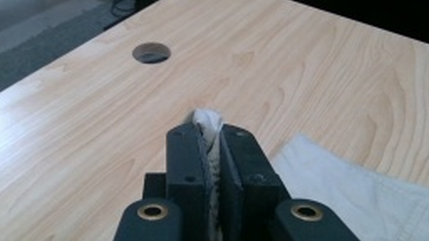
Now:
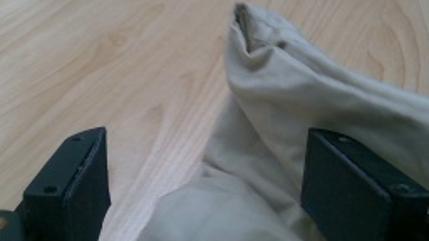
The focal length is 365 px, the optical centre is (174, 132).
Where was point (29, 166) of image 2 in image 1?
hidden
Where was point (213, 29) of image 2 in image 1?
[262, 96]
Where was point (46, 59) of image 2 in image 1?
[157, 115]
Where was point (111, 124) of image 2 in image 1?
hidden
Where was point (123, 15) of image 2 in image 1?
[202, 86]
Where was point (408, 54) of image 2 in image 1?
[397, 117]
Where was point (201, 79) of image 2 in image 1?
[253, 131]
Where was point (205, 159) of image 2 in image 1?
hidden
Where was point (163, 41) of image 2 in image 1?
[229, 104]
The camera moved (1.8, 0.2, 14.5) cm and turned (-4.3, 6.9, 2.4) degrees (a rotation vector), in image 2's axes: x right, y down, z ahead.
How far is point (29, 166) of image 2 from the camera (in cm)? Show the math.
Match in image 1: hidden, so can't triangulate
Depth by eye ≈ 18.0 cm
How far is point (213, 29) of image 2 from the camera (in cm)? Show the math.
Match in image 1: (262, 96)
Lens distortion: small
With the camera's turn undone = (262, 96) rotated by (4.3, -6.9, -2.4) degrees = (215, 66)
Parallax in y = 66 − 29 = 37 px
Pixels from centre = 66 − 132 = -66 px
Depth = (focal length × move down − pixels from centre × move ahead) ÷ parallax = (365 × 0.2 − (-66) × 14.5) ÷ 37 = (73 − (-957)) ÷ 37 = 1030 ÷ 37 = 27.8 cm
